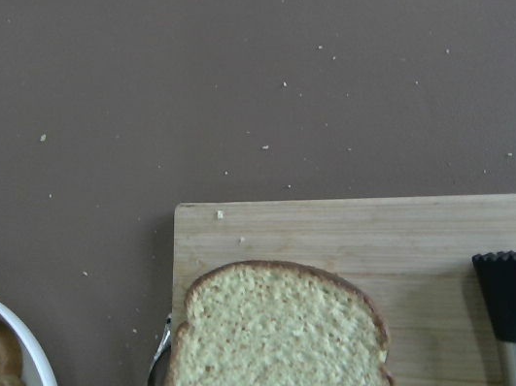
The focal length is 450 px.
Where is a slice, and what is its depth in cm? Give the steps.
Position in the image: (270, 323)
Edges: (184, 323), (384, 323)
Apparent size = 384 − 184 = 200 px
Actual size ≈ 9.8 cm
Distance from the camera = focal length × actual size ÷ apparent size = 450 × 9.8 ÷ 200 = 22.1 cm
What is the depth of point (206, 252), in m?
0.250
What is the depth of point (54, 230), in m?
0.299
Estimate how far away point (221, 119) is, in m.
0.281
